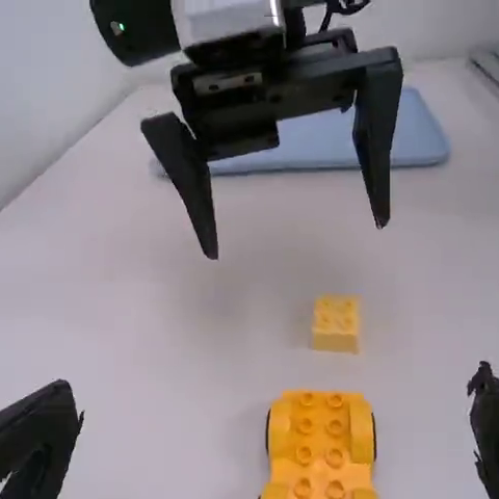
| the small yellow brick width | 3.3 cm |
